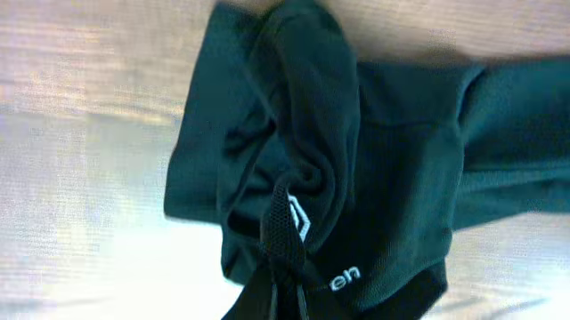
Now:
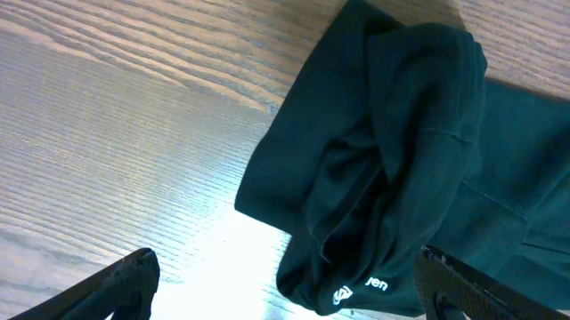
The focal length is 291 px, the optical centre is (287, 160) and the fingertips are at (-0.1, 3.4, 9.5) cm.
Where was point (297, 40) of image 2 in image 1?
[181, 50]
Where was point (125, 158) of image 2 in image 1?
[51, 199]
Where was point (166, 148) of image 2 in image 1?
[89, 177]
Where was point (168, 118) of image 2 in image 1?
[83, 149]
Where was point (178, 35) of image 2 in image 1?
[67, 70]
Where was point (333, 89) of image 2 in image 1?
[225, 87]
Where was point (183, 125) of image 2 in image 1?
[98, 153]
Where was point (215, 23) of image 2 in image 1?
[100, 51]
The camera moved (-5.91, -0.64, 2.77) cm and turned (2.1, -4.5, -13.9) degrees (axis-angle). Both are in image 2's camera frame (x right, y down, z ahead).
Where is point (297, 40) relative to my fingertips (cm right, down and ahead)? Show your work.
Same point in image 1: (181, 50)
Lens distortion: small
Without the rotation = (181, 50) rotated by (-2.1, 4.5, 13.9) degrees = (234, 45)
Disparity in x = 234 - 297 = -63 px
Pixels from centre = 234 - 287 = -53 px
Depth = (focal length × move right - pixels from centre × move ahead) / disparity = (291 × (-5.91) - (-53) × 2.77) / (-63) = (-1719.81 - (-146.81)) / (-63) = -1573 / (-63) = 25.0 cm
Right of the camera = (x - centre x) × depth / focal length = (297 - 287) × 25.0 / 291 = 0.9 cm
Down from the camera = (y - centre y) × depth / focal length = (40 - 160) × 25.0 / 291 = -10.3 cm
Offset = (right, down, depth) - fingertips = (0.9, -10.3, 25.0) - (-0.1, 3.4, 9.5) = (1.0, -13.7, 15.5) cm
Between the fingers? no
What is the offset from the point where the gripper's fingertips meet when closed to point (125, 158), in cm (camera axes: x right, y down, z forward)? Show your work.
Same point in image 1: (51, 199)
Lens distortion: small
Without the rotation = (51, 199) rotated by (-2.1, 4.5, 13.9) degrees = (83, 155)
Disparity in x = 83 - 125 = -42 px
Pixels from centre = 83 - 287 = -204 px
Depth = (focal length × move right - pixels from centre × move ahead) / disparity = (291 × (-5.91) - (-204) × 2.77) / (-42) = (-1719.81 - (-565.08)) / (-42) = -1154.73 / (-42) = 27.5 cm
Right of the camera ≈ -15.5 cm
Down from the camera ≈ -0.2 cm
Offset = (right, down, depth) - fingertips = (-15.5, -0.2, 27.5) - (-0.1, 3.4, 9.5) = (-15.4, -3.6, 18.0) cm
Between the fingers? no
